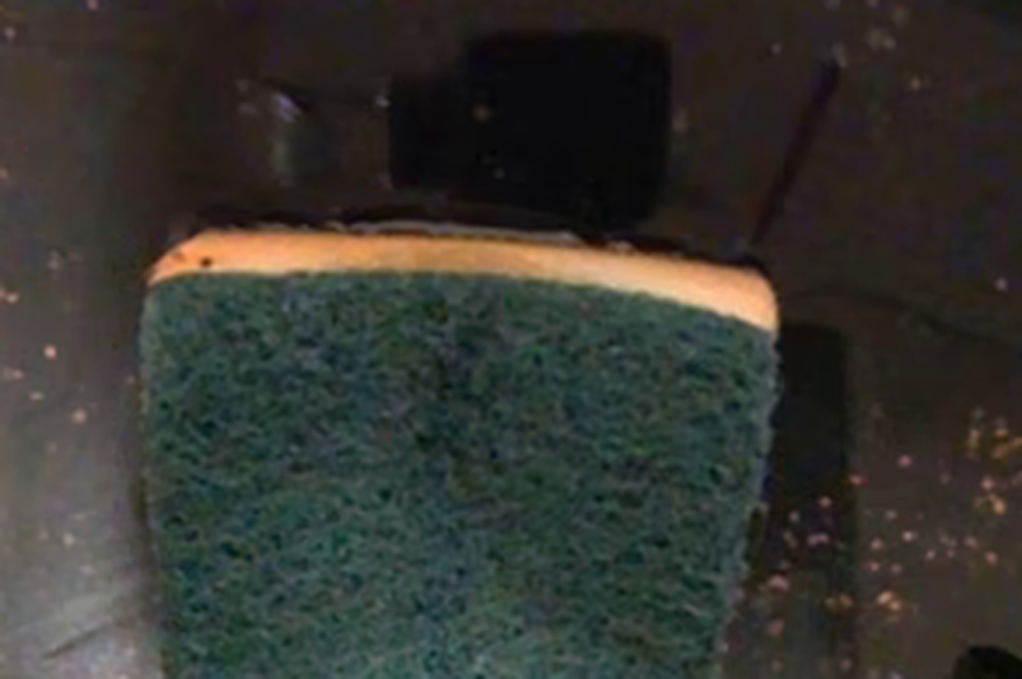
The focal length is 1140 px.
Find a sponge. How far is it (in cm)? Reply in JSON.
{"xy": [460, 442], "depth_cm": 10.5}
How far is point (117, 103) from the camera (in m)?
0.119
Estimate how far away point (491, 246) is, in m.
0.107
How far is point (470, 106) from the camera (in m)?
0.118
